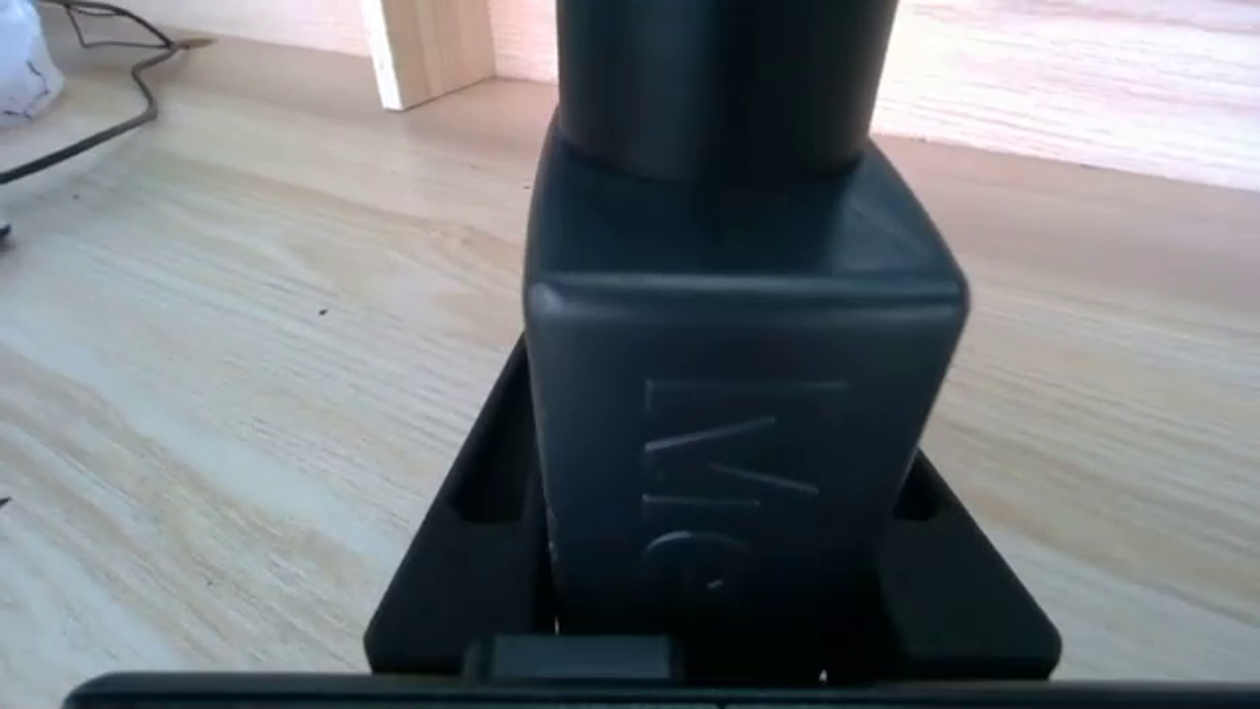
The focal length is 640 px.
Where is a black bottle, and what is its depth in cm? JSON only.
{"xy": [745, 286], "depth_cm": 5.3}
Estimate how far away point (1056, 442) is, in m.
0.192
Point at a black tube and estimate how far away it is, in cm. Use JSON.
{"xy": [719, 89], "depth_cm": 5.5}
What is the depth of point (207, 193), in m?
0.332
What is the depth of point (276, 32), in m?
0.608
